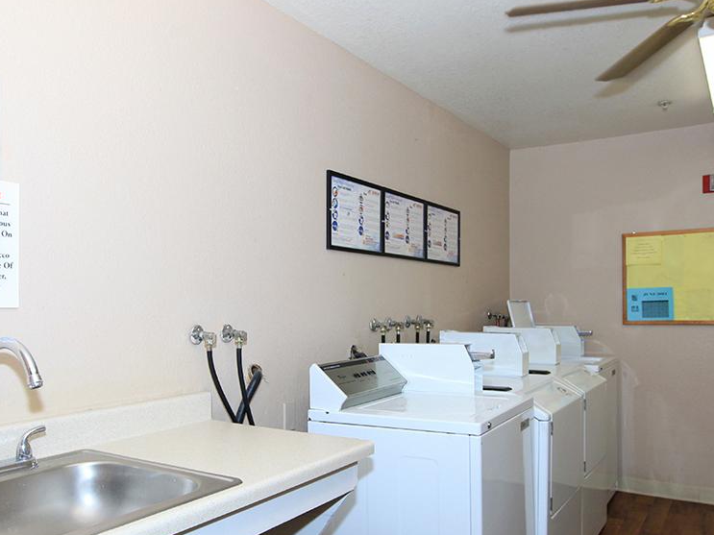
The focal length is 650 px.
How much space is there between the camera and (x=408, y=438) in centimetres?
206

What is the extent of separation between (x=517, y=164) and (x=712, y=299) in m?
1.54

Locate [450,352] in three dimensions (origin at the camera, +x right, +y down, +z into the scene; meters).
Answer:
(0.36, 0.33, 2.55)

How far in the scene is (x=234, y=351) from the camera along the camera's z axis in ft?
7.25

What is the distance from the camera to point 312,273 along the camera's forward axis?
8.62 feet

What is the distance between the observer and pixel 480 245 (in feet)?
13.7

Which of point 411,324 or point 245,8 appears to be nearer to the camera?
point 245,8

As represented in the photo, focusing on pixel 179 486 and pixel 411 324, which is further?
pixel 411 324

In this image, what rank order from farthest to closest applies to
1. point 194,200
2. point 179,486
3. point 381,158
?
point 381,158 > point 194,200 > point 179,486

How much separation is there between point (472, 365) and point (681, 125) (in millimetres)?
2560

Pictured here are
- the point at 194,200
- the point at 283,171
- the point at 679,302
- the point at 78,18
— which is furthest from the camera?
the point at 679,302

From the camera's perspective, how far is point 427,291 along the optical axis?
349 cm

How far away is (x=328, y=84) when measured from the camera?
2759mm

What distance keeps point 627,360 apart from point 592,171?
1269 mm

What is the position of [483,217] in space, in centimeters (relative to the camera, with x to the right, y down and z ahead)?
(81, -32, 426)

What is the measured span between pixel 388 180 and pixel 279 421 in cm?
133

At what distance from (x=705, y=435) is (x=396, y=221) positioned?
8.04 feet

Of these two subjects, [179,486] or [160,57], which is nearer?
[179,486]

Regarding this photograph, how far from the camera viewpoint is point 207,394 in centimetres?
201

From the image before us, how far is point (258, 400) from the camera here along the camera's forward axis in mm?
2289

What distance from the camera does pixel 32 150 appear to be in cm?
162

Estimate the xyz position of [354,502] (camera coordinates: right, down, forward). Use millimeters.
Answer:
(-10, 793, 2146)

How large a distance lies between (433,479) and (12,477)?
1.19m
